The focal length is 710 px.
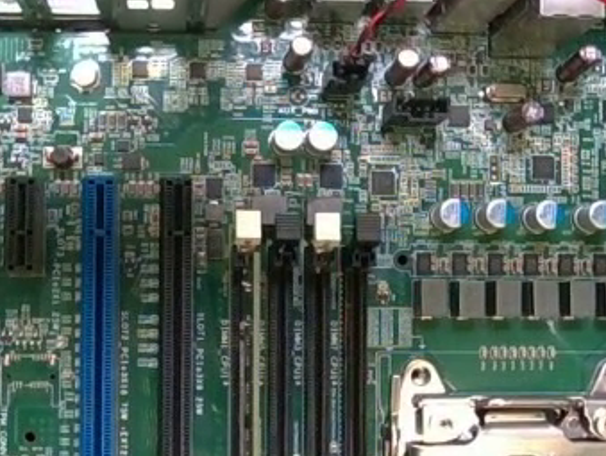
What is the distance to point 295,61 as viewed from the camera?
0.20 meters

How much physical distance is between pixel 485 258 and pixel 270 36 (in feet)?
0.28

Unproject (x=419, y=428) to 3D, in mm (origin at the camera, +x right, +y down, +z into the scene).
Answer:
(32, 55, 195)

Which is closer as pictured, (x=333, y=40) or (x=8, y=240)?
(x=8, y=240)

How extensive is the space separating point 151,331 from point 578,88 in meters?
0.14

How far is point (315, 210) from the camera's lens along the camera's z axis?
0.20m

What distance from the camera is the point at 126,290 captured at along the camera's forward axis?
0.618 feet

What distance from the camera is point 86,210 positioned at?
182 millimetres

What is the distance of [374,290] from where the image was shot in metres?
0.20

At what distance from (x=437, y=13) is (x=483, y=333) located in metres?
0.09

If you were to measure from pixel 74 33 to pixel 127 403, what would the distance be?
0.10 m

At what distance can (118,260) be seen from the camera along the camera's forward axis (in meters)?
0.19

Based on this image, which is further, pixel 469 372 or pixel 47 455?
pixel 469 372

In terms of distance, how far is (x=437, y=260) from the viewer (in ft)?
0.67

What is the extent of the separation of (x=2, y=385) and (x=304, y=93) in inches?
4.58

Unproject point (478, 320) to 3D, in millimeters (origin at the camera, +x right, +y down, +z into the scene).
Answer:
(49, 26, 203)

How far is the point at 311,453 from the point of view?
7.49 inches

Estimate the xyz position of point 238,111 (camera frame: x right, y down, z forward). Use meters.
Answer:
(-0.018, -0.032, 0.200)

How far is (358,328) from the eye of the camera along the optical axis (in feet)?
0.64

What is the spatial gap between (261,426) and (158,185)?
2.85 inches
